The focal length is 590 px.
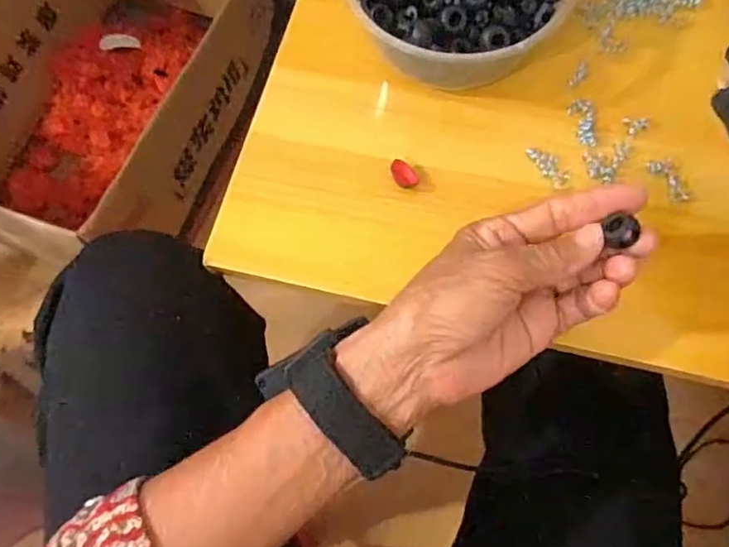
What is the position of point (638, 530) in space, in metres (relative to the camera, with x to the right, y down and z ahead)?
(0.196, 0.183, 0.409)

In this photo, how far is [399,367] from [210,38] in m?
0.676

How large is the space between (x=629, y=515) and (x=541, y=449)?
0.074m

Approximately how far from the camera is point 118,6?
95.7cm

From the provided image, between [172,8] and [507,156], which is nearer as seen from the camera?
[507,156]

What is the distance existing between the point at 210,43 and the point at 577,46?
0.554m

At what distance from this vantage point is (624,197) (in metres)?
0.277

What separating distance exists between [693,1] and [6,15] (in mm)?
912

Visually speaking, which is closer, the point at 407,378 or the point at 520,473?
the point at 407,378

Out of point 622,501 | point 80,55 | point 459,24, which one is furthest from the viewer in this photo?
point 80,55

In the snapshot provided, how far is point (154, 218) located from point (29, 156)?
0.328 meters

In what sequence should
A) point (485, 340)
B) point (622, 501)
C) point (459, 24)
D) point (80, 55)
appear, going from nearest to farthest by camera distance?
point (485, 340) < point (459, 24) < point (622, 501) < point (80, 55)

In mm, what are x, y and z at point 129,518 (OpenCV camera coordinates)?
(-106, 111, 272)

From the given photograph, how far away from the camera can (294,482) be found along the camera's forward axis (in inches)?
10.74

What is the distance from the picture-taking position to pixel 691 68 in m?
0.382

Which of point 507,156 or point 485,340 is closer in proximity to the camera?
point 485,340

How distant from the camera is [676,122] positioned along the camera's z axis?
1.220 feet

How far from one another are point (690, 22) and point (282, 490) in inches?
15.71

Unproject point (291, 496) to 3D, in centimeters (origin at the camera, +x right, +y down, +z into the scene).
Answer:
(-3.3, 10.4, 27.4)

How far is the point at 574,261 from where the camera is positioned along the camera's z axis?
27.1 centimetres

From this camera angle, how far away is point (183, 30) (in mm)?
1004

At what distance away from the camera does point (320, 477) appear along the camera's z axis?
0.905 ft

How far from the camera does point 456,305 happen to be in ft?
0.860
